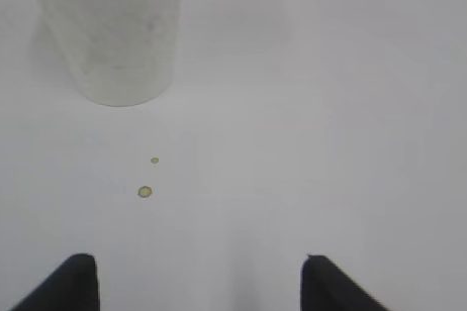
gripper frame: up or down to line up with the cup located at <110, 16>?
Up.
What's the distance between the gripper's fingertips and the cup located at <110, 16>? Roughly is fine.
Roughly 0.13 meters.
